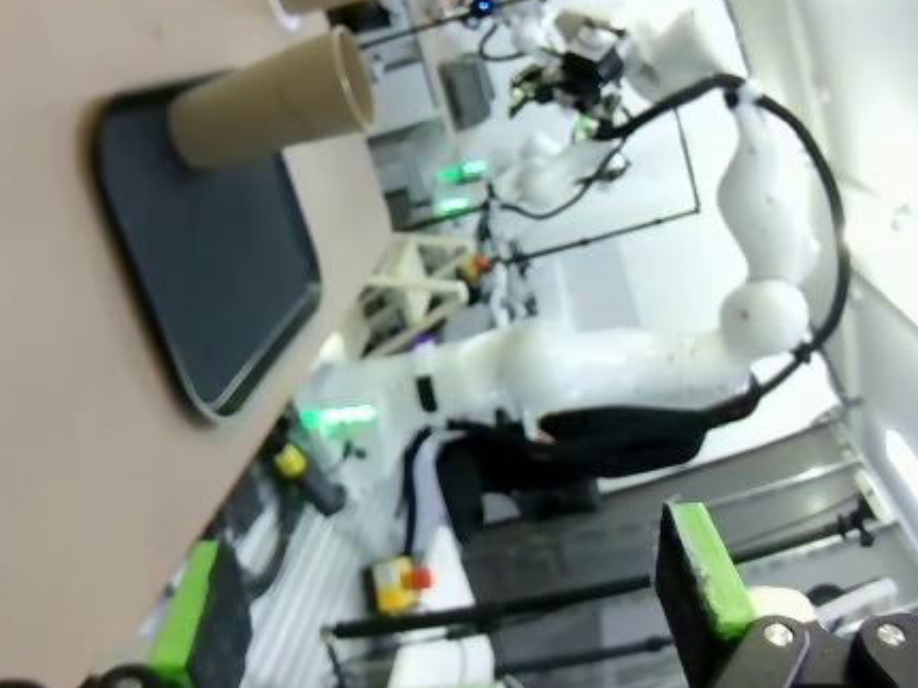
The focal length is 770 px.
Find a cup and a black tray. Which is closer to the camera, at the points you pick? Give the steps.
Cup: pixel (309, 92), depth ≈ 57.3 cm
Black tray: pixel (214, 246), depth ≈ 65.3 cm
Depths: 57.3 < 65.3
Closer: cup
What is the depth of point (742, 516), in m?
3.99
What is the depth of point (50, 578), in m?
0.37
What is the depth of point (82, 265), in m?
0.47
